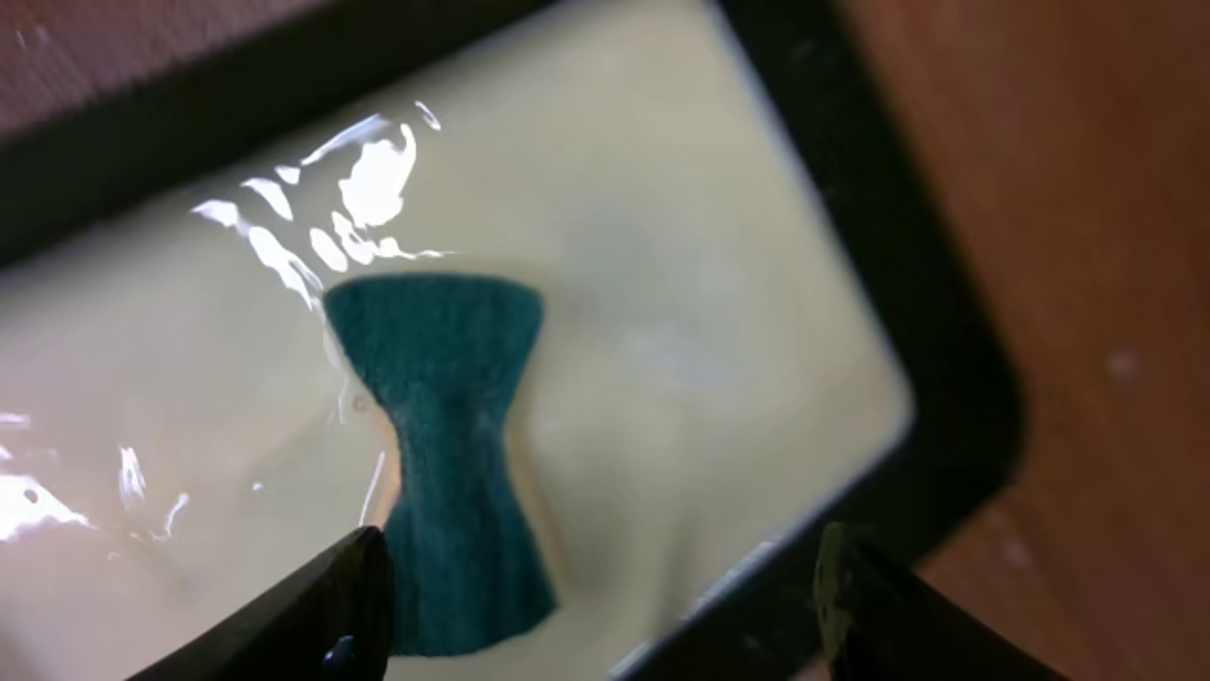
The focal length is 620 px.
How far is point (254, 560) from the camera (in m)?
0.15
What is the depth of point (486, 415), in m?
0.14
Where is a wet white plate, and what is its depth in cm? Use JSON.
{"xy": [587, 171], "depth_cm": 17.6}
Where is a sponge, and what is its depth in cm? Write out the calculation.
Pixel: (435, 330)
Edges: (426, 273), (500, 640)
Apparent size = √((500 − 426)² + (640 − 273)²) = 374 px
Actual size ≈ 8.4 cm
Distance = focal length × actual size ÷ apparent size = 620 × 8.4 ÷ 374 = 13.9 cm
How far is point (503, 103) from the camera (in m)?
0.17
